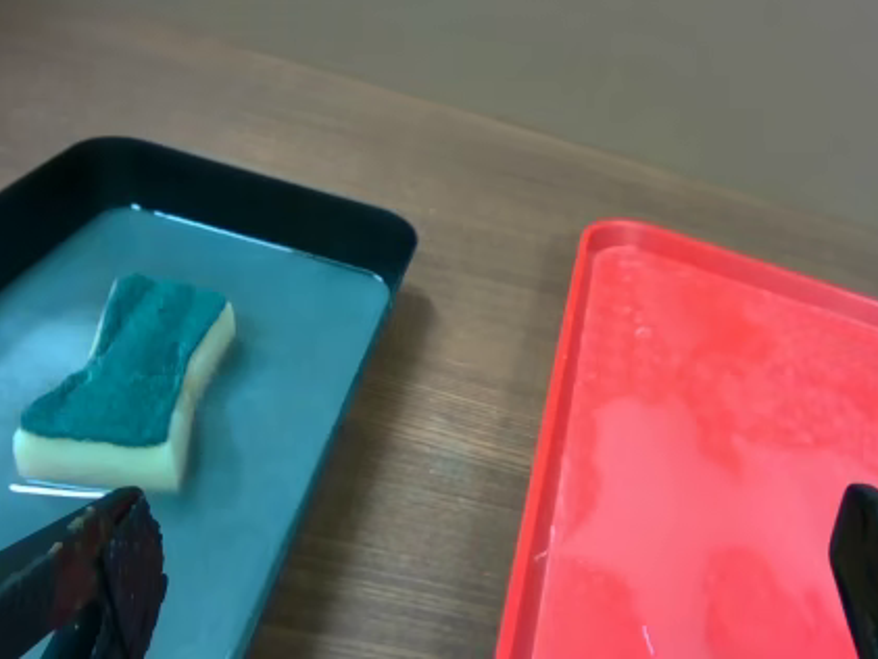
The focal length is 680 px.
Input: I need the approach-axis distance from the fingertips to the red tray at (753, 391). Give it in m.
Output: approx. 0.253 meters
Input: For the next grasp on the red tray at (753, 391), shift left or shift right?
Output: right
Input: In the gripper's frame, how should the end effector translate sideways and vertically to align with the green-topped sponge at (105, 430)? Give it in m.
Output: left: 0.138 meters, down: 0.078 meters
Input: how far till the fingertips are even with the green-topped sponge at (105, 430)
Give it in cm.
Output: approx. 11.9 centimeters
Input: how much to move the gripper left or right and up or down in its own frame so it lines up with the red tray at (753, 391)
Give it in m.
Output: right: 0.148 meters, down: 0.154 meters
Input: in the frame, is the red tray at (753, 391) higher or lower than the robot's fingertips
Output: higher
